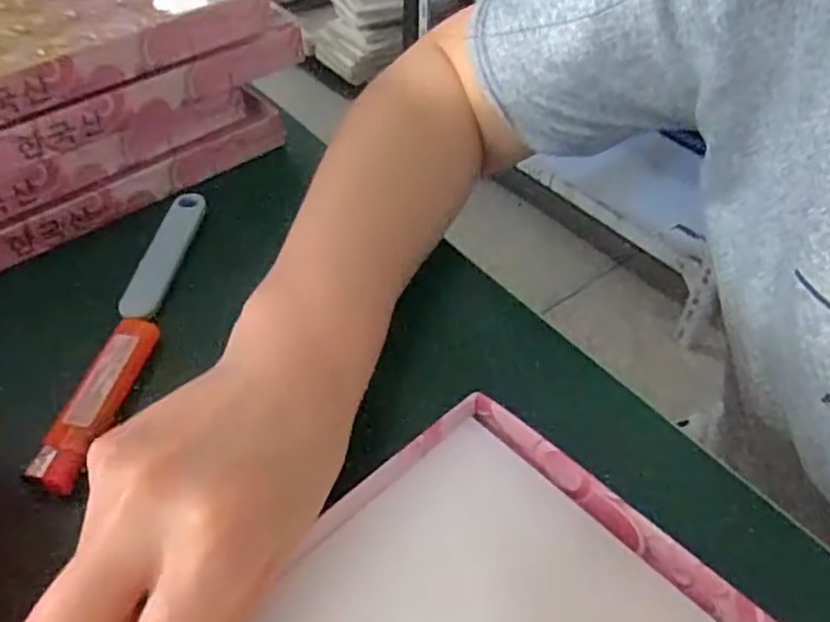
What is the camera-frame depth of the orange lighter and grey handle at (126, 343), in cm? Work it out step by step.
Edge pixels: (205, 200), (47, 490)
Actual size across the view ≈ 15.4 cm
Size in the image = √((205 - 47)² + (490 - 200)²) = 330 px
Focal length ≈ 680 px
Depth = focal length × actual size / size in the image = 680 × 15.4 / 330 = 31.7 cm
